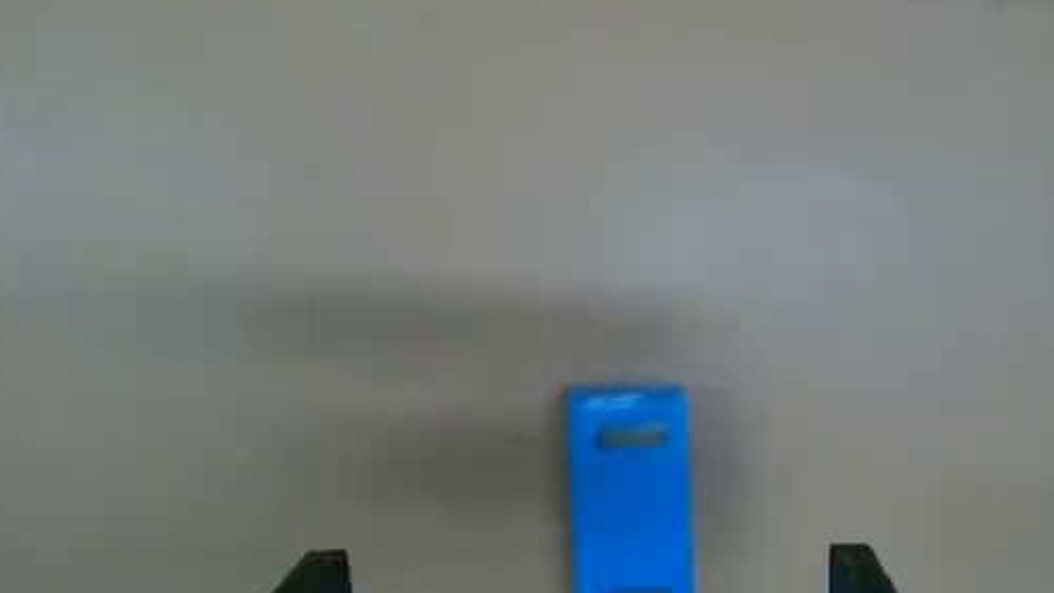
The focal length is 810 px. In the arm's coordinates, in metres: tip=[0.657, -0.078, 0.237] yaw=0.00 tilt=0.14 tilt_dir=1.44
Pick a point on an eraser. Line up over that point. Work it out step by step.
Eraser: pixel (633, 506)
Where the gripper would land: (616, 404)
Offset right in the image ~ 0.007 m
Offset up in the image ~ -0.044 m
Image right, in the arm's axes = (cos(yaw), sin(yaw)) = (cos(0.00), sin(0.00)) = (1.000, 0.000)
Image up, in the arm's axes = (-sin(yaw), cos(yaw)) = (0.000, 1.000)
Move = offset right * image right + offset up * image up = 0.007 * (1.000, 0.000) + (-0.044) * (0.000, 1.000) = (0.007, -0.044) m
Goal = tip + move = (0.657, -0.078) + (0.007, -0.044) = (0.664, -0.122) m
Distance to move = sqrt(0.007**2 + (-0.044)**2) = 0.045 m
Lined up already (within 0.02 m)? 0.045 >= 0.02, so no
